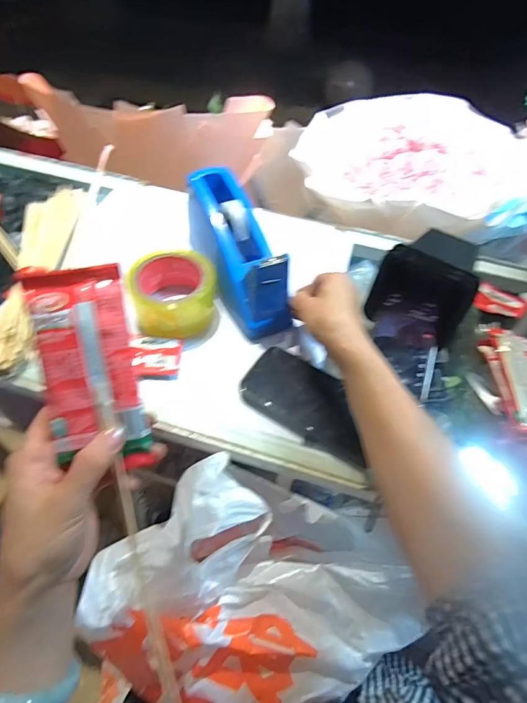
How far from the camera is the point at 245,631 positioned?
14.52 inches

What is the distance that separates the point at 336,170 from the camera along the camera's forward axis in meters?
0.828

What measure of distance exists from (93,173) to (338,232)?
425 millimetres

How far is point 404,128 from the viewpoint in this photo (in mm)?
893

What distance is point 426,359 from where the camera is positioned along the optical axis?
45.0 centimetres

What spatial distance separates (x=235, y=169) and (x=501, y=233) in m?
0.736

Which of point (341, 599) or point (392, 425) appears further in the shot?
point (341, 599)

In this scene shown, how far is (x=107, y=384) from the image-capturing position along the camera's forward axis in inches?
10.30

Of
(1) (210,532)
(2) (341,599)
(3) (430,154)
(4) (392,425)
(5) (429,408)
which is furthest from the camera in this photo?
(3) (430,154)

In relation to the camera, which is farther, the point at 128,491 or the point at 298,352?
the point at 298,352

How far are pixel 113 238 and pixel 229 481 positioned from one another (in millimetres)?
413

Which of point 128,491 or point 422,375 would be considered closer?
point 128,491

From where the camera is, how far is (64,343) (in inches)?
9.98

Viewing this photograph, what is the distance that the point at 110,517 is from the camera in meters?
1.007

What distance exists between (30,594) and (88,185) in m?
0.600

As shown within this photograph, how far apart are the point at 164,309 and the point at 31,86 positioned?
671 millimetres

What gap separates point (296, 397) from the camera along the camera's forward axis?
42.6 centimetres

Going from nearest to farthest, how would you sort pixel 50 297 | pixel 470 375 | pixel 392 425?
1. pixel 50 297
2. pixel 392 425
3. pixel 470 375

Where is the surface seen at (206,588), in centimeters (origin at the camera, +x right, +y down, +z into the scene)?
(-5.6, 23.2, 38.7)

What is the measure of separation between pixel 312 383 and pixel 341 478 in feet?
0.340

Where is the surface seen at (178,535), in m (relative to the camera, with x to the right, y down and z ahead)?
(-0.084, 0.182, 0.389)

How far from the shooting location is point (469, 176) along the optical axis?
2.850 ft

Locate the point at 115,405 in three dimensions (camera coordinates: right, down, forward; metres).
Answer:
(-0.099, 0.036, 0.264)
